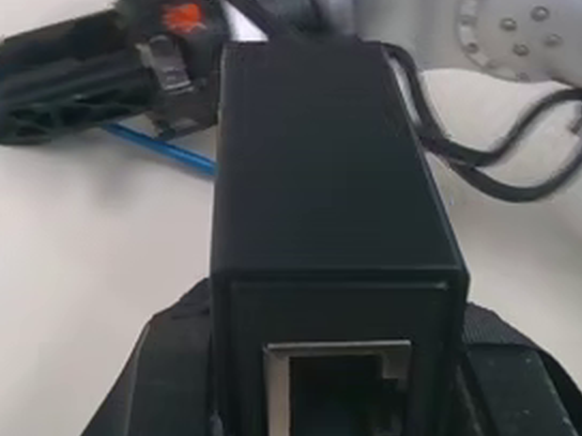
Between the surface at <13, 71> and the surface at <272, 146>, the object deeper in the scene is the surface at <13, 71>.
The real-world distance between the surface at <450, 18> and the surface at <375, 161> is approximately 25 cm.
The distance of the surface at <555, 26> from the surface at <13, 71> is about 20 cm.
